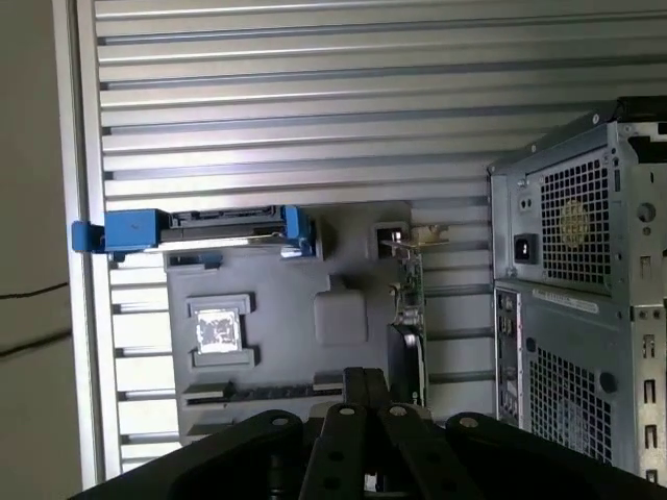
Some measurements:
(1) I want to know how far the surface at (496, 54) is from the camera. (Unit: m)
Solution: 0.360 meters
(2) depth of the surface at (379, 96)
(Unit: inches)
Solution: 14.2 inches
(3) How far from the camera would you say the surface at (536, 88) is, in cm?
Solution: 36.0 centimeters
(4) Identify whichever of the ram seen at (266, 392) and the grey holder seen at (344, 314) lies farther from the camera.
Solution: the ram
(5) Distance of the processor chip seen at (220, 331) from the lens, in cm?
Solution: 34.6 centimeters
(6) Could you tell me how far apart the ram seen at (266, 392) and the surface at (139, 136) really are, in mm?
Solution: 250 millimeters
